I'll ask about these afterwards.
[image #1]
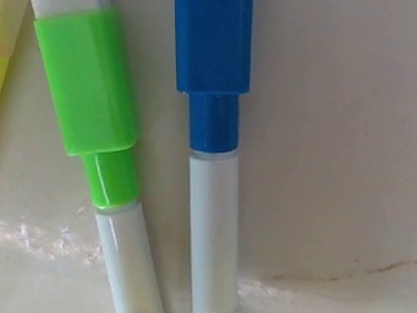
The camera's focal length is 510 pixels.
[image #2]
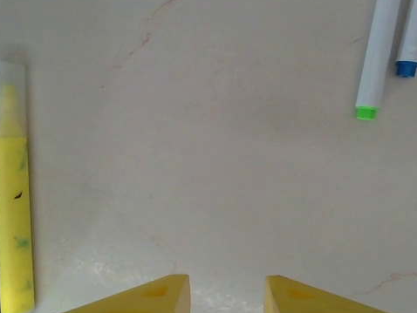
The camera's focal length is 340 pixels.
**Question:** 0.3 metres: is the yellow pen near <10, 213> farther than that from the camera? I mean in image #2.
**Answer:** No

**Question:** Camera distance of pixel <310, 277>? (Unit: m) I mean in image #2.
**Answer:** From where the picture was taken, pixel <310, 277> is about 0.16 metres away.

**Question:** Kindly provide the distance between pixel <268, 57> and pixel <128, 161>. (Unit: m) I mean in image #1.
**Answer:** The distance of pixel <268, 57> from pixel <128, 161> is about 0.03 metres.

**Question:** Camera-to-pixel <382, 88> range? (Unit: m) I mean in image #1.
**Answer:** Pixel <382, 88> has a depth from the camera of 0.09 metres.

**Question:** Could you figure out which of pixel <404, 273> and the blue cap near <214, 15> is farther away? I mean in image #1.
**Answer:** Of the pair pixel <404, 273> and the blue cap near <214, 15>, the one farther out is pixel <404, 273>.

